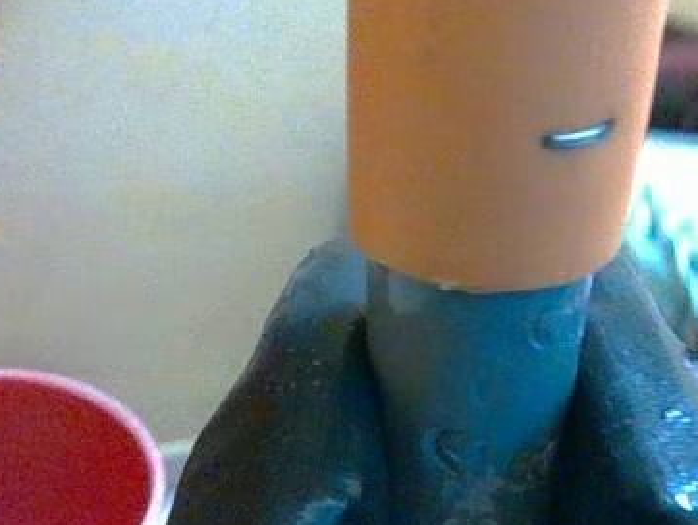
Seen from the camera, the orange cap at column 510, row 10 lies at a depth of 5.3 cm.
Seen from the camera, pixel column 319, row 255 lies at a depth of 8.0 cm.
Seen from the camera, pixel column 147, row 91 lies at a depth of 74.8 cm.
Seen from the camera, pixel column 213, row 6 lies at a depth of 72.7 cm.
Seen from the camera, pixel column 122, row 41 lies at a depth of 70.2 cm.
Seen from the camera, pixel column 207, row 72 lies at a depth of 76.9 cm.
